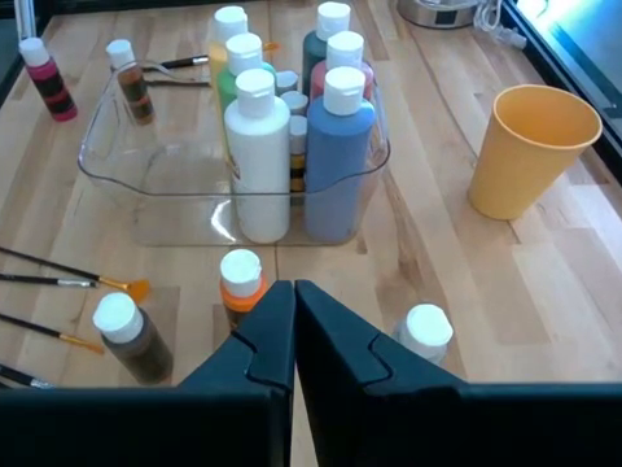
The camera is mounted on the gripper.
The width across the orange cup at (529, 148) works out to 7.8 cm.
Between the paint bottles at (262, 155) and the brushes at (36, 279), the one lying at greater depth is the brushes.
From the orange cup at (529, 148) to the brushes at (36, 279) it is 44.5 cm.
